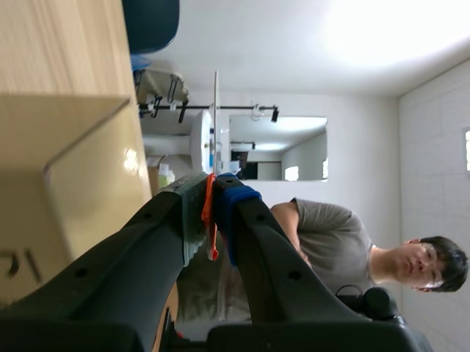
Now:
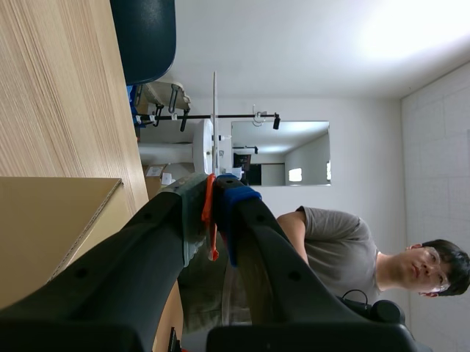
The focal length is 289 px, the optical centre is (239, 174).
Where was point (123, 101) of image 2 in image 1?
[126, 69]
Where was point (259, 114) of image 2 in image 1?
[258, 107]
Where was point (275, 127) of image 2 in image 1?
[274, 120]
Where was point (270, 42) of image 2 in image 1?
[271, 34]
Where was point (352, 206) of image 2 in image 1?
[347, 203]
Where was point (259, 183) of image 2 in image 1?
[255, 178]
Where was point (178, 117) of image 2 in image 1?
[176, 107]
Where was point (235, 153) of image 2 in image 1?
[232, 150]
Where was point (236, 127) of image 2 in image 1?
[234, 122]
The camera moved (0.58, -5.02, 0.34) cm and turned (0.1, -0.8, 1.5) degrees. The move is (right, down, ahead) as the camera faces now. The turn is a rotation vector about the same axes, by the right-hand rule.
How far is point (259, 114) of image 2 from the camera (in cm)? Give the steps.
Match in image 1: (258, 107)
Lens distortion: small
With the camera's turn undone = (258, 107) rotated by (-0.1, 0.8, -1.5) degrees = (260, 107)
Shift in y = 107 - 114 = -7 px, too small to triangulate
Depth ≈ 184.4 cm
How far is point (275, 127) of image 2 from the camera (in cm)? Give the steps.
Match in image 1: (274, 120)
Lens distortion: small
With the camera's turn undone = (274, 120) rotated by (-0.1, 0.8, -1.5) degrees = (277, 119)
Shift in y = 119 - 127 = -8 px, too small to triangulate
Depth ≈ 183.8 cm
